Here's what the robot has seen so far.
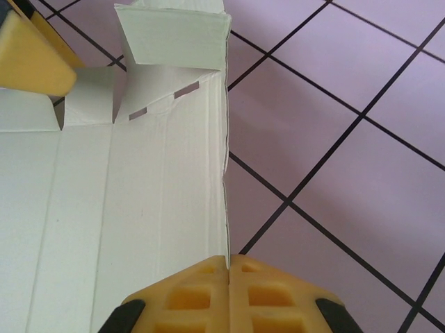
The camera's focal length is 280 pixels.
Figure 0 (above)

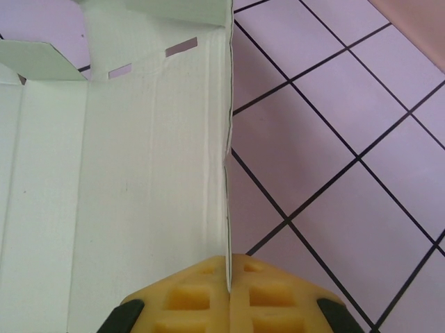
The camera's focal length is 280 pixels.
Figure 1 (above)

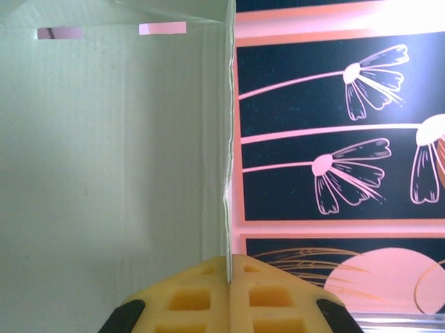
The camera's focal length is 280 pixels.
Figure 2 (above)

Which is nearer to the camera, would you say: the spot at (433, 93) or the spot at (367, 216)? The spot at (433, 93).
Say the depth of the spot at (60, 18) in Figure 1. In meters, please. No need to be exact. 0.24 meters.
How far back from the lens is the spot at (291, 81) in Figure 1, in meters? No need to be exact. 0.27 meters.
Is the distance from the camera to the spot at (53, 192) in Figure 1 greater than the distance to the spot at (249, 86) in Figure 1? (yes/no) No.
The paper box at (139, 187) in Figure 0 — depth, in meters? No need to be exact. 0.15 meters.
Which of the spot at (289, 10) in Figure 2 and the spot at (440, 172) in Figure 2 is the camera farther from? The spot at (440, 172) in Figure 2.
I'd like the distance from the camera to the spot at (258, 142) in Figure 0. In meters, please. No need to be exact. 0.22 meters.
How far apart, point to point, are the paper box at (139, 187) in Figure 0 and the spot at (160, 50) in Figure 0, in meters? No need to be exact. 0.07 meters.
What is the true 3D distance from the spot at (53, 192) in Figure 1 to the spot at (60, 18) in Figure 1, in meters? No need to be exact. 0.17 meters.
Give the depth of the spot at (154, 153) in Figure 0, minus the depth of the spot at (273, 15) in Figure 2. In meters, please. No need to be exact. -0.22 meters.
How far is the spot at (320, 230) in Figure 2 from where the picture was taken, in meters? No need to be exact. 0.52 meters.
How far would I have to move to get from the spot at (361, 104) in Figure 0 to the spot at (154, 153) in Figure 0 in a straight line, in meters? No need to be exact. 0.18 meters.
